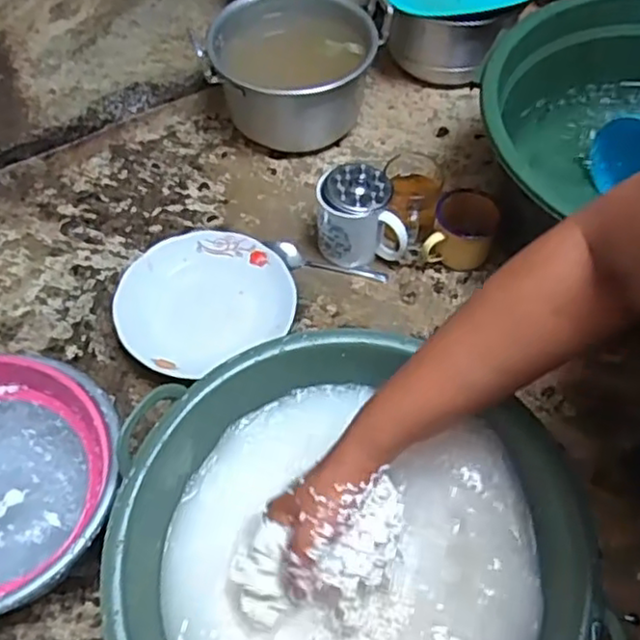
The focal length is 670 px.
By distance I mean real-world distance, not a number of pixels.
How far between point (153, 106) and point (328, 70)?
255 millimetres

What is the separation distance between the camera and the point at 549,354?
16.90 inches

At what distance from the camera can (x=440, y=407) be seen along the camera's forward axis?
469 millimetres

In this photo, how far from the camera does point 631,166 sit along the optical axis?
77.7 cm

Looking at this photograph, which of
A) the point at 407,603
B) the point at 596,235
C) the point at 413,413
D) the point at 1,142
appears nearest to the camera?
the point at 596,235

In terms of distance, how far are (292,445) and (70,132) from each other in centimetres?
57.4

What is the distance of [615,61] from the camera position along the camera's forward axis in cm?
84.4

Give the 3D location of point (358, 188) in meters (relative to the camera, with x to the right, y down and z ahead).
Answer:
(0.042, -0.147, 0.751)

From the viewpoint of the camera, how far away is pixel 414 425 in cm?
48.0

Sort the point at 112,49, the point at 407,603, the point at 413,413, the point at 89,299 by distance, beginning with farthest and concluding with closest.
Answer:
the point at 112,49 > the point at 89,299 > the point at 407,603 > the point at 413,413

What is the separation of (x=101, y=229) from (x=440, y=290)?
16.83 inches

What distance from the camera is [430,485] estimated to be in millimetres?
583

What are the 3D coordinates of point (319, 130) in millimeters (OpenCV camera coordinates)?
(-1, -255, 907)

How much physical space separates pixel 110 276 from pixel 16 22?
1.740ft

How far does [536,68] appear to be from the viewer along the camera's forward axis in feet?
2.704

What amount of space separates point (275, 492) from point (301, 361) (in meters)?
0.118

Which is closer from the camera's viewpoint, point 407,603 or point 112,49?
point 407,603

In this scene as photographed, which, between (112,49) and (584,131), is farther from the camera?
(112,49)

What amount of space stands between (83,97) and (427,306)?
22.04 inches

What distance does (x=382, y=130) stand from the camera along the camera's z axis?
94.5 centimetres

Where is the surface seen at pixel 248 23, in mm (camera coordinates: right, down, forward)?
(-97, -398, 905)

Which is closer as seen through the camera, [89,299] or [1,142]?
[89,299]

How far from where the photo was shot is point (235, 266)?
2.598 ft
